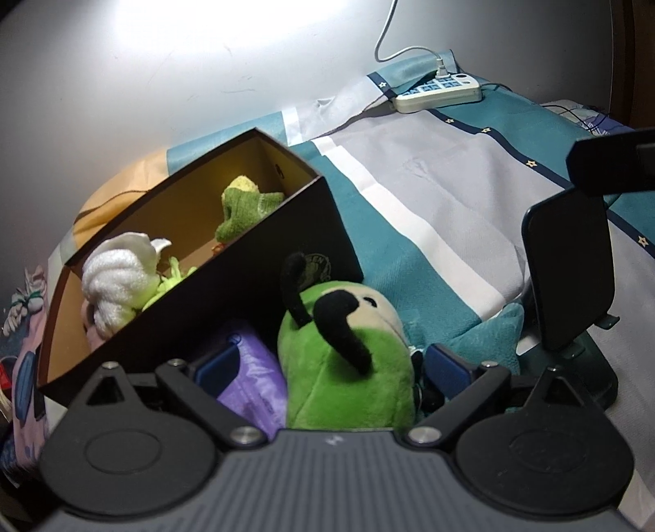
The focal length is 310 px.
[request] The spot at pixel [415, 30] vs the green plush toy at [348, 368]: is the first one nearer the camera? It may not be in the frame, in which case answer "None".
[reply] No.
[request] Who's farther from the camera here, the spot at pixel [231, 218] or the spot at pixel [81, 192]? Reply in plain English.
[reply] The spot at pixel [81, 192] is further away.
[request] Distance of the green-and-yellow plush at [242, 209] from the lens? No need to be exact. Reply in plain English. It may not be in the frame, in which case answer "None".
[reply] Estimated at 29 cm.
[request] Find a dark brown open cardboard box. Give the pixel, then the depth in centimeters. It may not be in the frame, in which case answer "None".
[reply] [262, 262], 20 cm
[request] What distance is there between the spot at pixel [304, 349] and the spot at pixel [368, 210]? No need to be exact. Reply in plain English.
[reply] The distance is about 23 cm.
